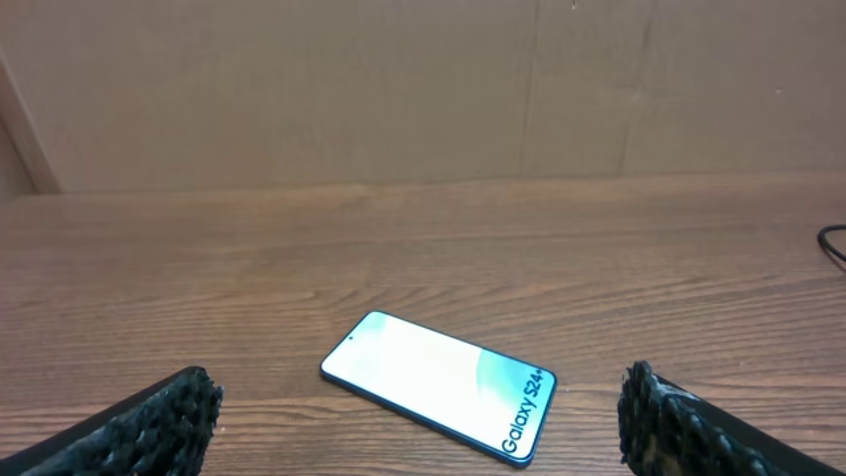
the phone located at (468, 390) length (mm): 151
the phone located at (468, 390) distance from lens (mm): 282
